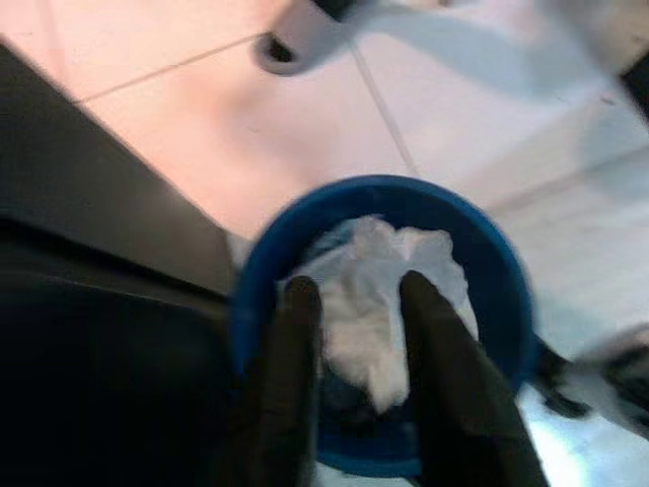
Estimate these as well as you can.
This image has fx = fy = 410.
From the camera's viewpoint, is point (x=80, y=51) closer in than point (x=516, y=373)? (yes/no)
No.
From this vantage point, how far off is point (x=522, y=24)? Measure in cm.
79.1
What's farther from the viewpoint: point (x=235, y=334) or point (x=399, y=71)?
point (x=399, y=71)
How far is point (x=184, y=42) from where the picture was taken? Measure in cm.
76.8
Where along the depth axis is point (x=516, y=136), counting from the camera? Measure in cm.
70.8
